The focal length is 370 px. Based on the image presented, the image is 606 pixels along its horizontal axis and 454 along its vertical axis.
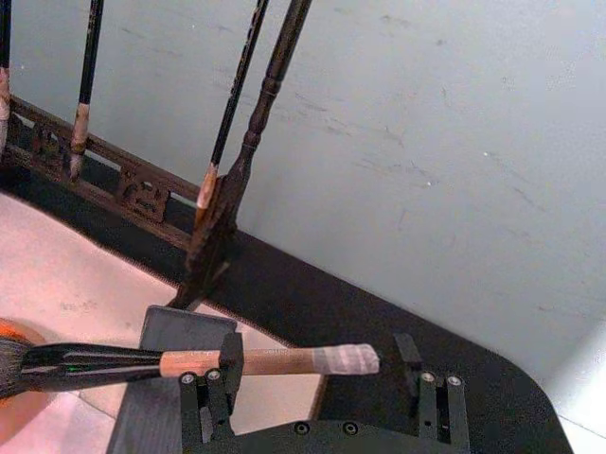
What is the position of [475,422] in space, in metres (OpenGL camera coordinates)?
(0.162, -0.182, -0.343)

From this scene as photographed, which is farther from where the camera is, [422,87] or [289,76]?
[289,76]

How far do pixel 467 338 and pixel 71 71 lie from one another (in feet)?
2.017

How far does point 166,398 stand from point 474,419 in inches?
11.33

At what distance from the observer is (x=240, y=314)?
1.160ft

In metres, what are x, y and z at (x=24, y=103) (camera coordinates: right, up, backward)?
(-0.242, 0.108, -0.323)

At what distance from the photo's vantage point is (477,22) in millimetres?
347

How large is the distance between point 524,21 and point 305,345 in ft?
1.182

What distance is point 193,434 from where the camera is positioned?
113 millimetres

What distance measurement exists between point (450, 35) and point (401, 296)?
0.295 m

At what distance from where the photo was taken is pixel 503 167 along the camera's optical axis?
15.21 inches

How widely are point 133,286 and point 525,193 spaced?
39.9cm

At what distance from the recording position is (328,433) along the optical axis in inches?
3.92

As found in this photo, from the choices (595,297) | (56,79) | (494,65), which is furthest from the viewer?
(56,79)

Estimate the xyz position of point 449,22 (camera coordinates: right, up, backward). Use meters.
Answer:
(0.142, 0.196, -0.353)

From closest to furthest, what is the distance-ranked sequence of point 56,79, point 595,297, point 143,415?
1. point 143,415
2. point 595,297
3. point 56,79

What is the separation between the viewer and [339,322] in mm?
399

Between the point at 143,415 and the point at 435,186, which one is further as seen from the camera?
the point at 435,186

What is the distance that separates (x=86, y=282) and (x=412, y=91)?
0.358 meters

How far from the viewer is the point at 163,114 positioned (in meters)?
0.468

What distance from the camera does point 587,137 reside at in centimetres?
35.7

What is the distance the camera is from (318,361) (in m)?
0.192

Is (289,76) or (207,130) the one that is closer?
(289,76)
